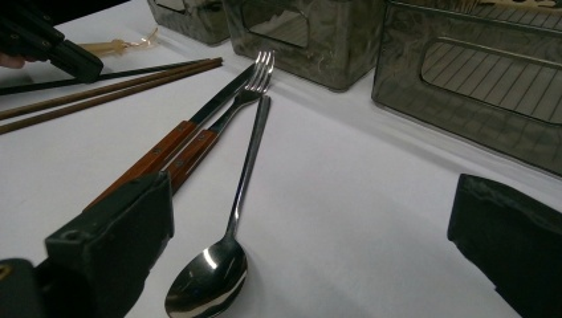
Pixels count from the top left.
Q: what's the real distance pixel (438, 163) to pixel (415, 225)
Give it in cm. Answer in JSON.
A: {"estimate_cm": 5.1}
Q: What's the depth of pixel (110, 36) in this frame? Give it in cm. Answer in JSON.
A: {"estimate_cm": 40.3}
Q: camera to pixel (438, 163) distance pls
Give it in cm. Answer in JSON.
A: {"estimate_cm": 18.2}
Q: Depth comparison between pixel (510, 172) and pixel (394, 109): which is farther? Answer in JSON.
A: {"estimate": "pixel (394, 109)"}
